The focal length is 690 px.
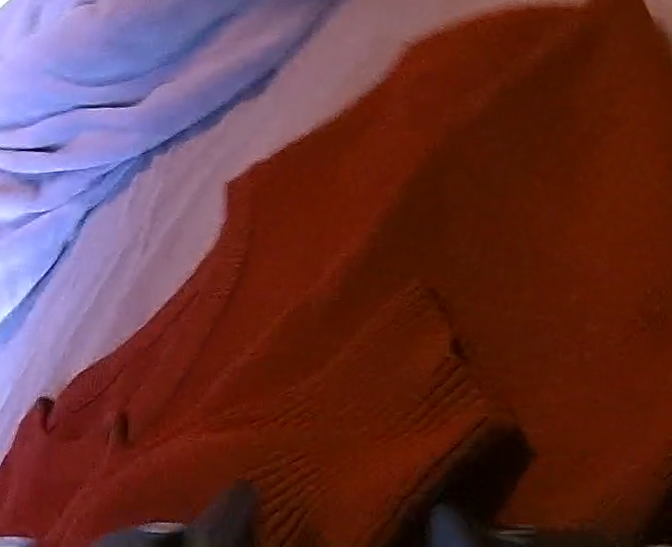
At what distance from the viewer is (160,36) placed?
0.434 meters

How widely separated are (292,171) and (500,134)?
0.371ft

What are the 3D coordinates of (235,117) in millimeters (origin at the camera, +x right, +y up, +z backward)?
(-61, 95, -414)

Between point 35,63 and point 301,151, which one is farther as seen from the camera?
point 35,63

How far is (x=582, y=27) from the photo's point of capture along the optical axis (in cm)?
18.2

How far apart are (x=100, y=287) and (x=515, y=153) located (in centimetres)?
31.4

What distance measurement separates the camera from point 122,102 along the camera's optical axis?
1.559ft

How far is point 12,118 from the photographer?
1.732ft

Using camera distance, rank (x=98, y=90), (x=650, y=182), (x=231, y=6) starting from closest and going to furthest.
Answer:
1. (x=650, y=182)
2. (x=231, y=6)
3. (x=98, y=90)

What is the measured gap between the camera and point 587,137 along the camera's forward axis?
0.167 metres

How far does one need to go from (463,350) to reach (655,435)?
0.050m

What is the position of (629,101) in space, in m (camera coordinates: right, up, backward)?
(0.074, 0.045, -0.162)

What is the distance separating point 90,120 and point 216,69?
4.81 inches

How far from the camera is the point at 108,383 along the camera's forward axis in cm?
31.0

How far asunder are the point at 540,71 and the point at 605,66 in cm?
1.9

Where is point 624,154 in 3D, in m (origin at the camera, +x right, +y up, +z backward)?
(0.069, 0.030, -0.155)

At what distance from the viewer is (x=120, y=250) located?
429 millimetres

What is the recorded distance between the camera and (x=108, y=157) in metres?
0.487

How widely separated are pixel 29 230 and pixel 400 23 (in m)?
0.360

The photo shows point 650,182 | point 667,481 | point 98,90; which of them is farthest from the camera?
point 98,90

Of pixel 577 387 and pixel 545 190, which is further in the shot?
pixel 545 190

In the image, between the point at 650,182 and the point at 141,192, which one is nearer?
the point at 650,182

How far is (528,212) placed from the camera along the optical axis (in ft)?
0.545
